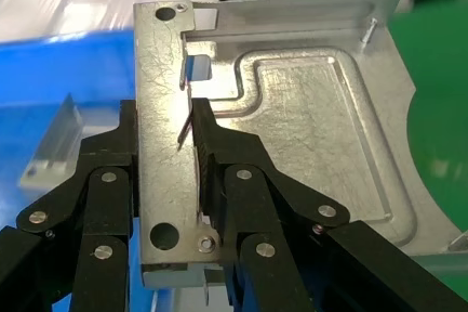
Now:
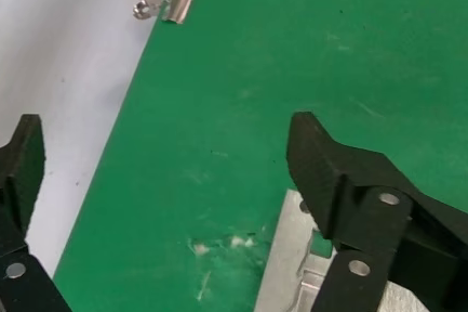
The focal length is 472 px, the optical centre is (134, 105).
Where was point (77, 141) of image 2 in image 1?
out of view
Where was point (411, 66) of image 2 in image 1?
out of view
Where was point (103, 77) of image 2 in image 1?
out of view
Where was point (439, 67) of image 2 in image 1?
out of view
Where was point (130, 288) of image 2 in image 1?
out of view
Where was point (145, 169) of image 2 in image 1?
out of view
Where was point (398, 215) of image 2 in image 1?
on the gripper
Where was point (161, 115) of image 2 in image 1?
out of view
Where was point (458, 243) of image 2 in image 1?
on the gripper
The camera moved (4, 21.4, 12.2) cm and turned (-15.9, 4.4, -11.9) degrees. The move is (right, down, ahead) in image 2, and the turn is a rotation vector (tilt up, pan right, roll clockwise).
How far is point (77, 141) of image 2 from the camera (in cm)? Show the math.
In image 1: out of view, so can't triangulate
Estimated depth ≈ 49.0 cm
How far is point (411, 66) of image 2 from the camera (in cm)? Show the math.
In image 1: out of view, so can't triangulate
Estimated depth ≈ 32.6 cm
